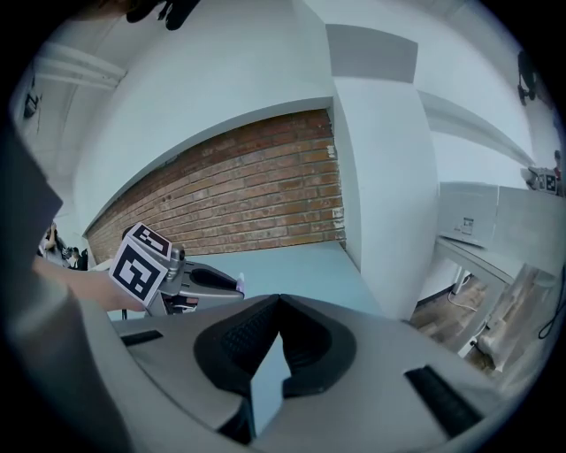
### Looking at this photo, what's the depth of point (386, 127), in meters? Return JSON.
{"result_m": 0.317}

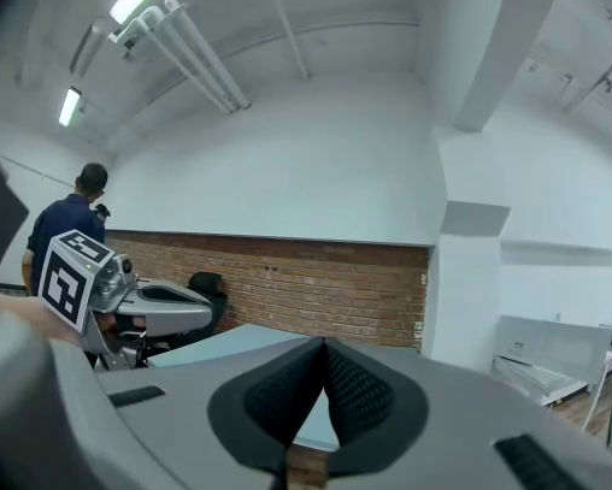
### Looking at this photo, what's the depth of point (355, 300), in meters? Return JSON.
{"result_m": 1.116}

